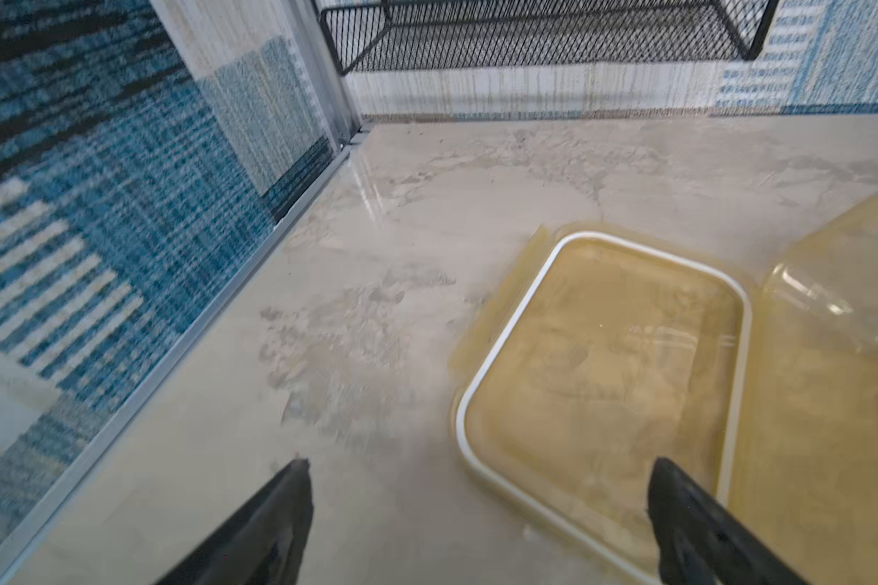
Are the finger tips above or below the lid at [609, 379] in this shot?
below

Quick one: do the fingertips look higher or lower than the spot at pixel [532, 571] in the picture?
higher

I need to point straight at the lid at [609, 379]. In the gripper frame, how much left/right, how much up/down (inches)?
2.6 to the right, then 1.8 down

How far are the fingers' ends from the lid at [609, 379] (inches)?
4.6

